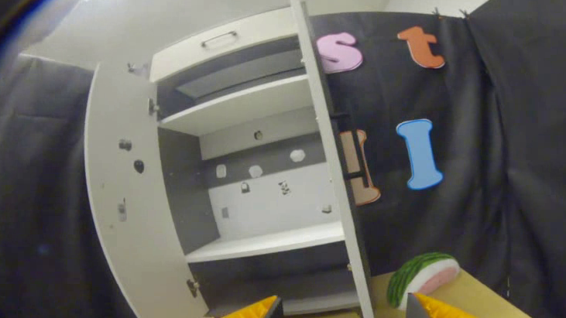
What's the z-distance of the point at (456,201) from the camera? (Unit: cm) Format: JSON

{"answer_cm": 80}

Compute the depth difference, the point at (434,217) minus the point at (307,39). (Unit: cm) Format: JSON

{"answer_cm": 47}

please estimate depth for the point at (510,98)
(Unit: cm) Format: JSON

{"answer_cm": 71}

